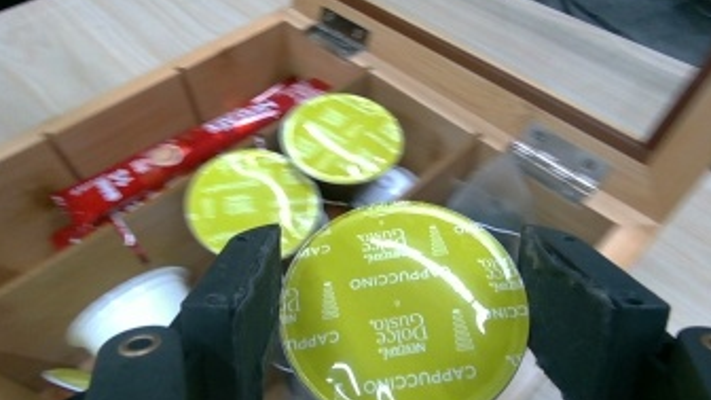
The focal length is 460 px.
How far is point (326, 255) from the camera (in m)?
0.090
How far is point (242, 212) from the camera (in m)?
0.186
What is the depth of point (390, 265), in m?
0.088
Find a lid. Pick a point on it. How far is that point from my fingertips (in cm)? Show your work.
Where the fingertips would meet: pixel (395, 252), depth ≈ 11.2 cm
Lid: pixel (405, 314), depth ≈ 8.2 cm
Ahead = object depth - fingertip depth = 8.2 - 11.2 = -3.0 cm
Right of the fingertips ≈ -0.1 cm
Down from the fingertips ≈ 0.9 cm
Total distance = sqrt(ahead^2 + right^2 + down^2) = sqrt((-3.0)^2 + (-0.1)^2 + 0.9^2) = 3.1 cm
